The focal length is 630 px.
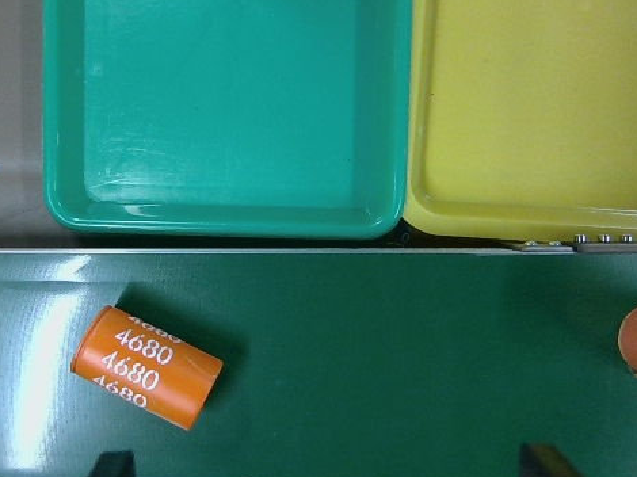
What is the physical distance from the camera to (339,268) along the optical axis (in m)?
0.395

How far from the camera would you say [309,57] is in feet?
1.465

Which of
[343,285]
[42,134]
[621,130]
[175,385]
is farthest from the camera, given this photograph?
[621,130]

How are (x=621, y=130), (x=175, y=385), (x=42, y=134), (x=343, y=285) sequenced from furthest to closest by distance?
(x=621, y=130) → (x=42, y=134) → (x=343, y=285) → (x=175, y=385)

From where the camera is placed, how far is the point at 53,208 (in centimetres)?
43.0

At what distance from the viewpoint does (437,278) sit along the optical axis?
39.7cm

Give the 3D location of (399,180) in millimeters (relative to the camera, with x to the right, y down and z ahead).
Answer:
(54, -39, 431)

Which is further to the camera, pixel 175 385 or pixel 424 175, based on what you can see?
pixel 424 175

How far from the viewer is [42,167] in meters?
0.453

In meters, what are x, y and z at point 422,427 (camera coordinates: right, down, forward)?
(0.065, 0.119, 0.403)

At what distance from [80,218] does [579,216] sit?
0.349 m

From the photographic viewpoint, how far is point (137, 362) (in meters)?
0.371

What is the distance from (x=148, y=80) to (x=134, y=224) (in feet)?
0.343

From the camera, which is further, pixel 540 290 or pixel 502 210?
pixel 502 210

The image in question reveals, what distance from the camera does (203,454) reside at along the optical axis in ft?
1.322

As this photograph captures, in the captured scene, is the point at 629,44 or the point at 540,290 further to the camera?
the point at 629,44

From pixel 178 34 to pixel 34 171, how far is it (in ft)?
0.478

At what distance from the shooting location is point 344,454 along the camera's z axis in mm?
403

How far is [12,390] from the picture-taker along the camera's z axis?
0.397 meters

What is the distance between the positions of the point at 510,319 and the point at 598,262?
0.209 feet

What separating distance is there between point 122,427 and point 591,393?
0.975ft

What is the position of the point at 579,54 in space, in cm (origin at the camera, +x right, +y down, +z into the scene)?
(18.3, -12.9, 45.5)

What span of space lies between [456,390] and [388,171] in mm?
150
